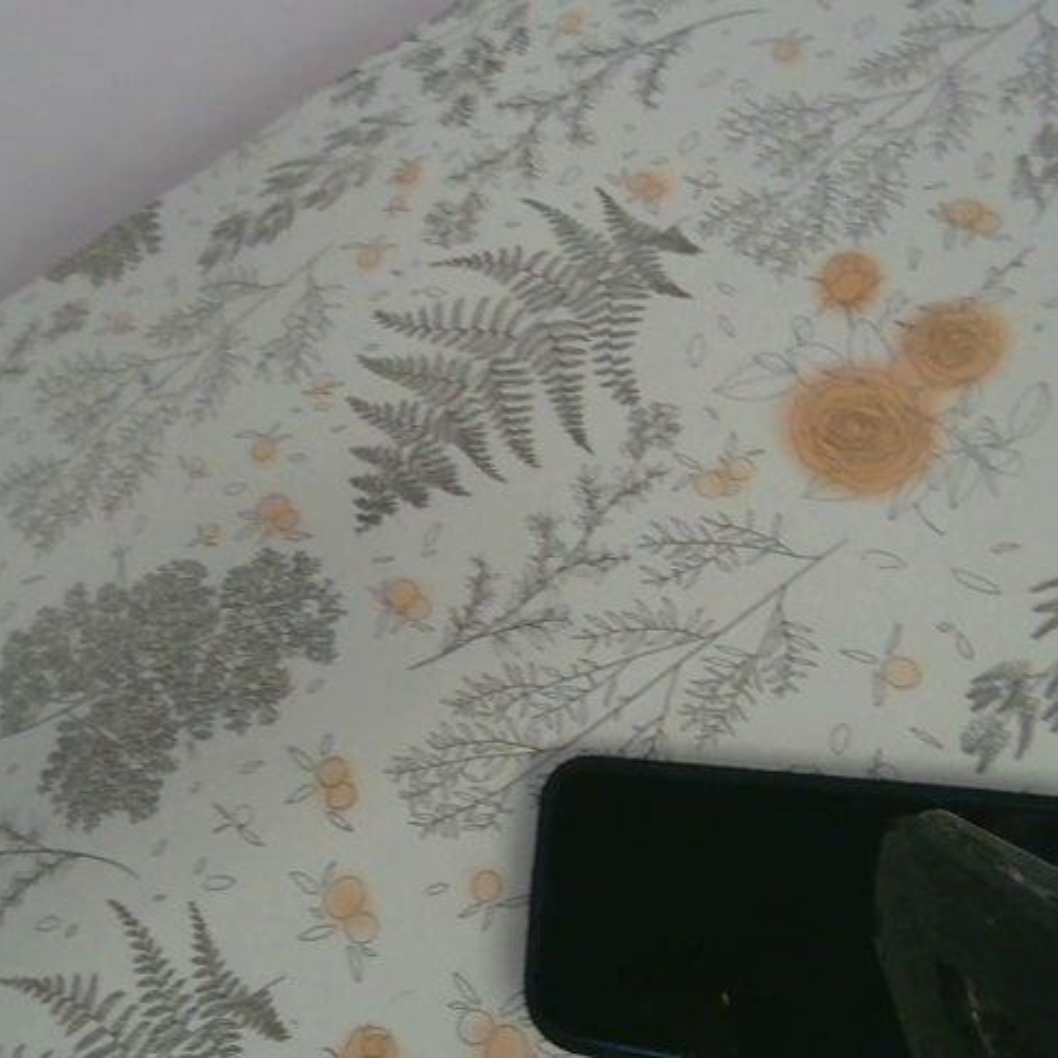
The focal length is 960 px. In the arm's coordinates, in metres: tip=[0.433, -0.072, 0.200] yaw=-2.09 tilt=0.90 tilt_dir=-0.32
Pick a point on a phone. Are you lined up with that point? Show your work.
Phone: pixel (704, 865)
Spot straight below the gripper: (590, 932)
Error right in the picture ≈ 0.031 m
Error up in the picture ≈ 0.016 m
Picture right, in the arm's axes = (cos(yaw), sin(yaw)) = (cos(-2.09), sin(-2.09)) = (-0.496, -0.868)
Picture up, in the arm's axes = (-sin(yaw), cos(yaw)) = (0.868, -0.496)
Move = error right × picture right + error up × picture up = 0.031 × (-0.496, -0.868) + 0.016 × (0.868, -0.496) = (-0.001, -0.035) m
Goal = tip + move = (0.433, -0.072) + (-0.001, -0.035) = (0.432, -0.107) m
Length of the move = √((-0.001)² + (-0.035)²) = 0.035 m
Lined up (within 0.02 m)? 0.035 ≥ 0.02, so no
